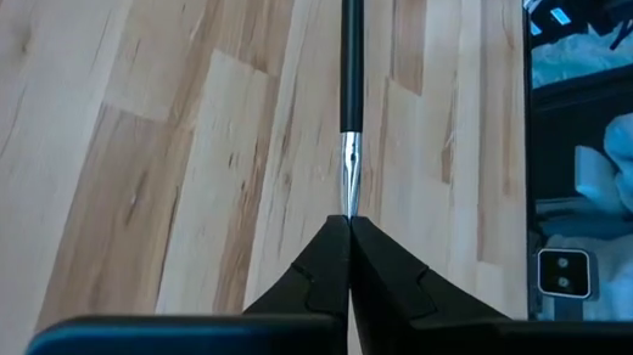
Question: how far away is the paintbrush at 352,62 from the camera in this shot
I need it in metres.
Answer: 0.109 metres

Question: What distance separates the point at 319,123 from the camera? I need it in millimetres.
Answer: 250 millimetres

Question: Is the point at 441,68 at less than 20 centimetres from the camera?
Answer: No

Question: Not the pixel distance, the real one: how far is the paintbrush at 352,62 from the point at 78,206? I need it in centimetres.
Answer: 12.8 centimetres

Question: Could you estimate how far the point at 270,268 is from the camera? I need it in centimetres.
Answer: 21.6 centimetres

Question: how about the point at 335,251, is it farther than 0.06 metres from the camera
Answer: Yes

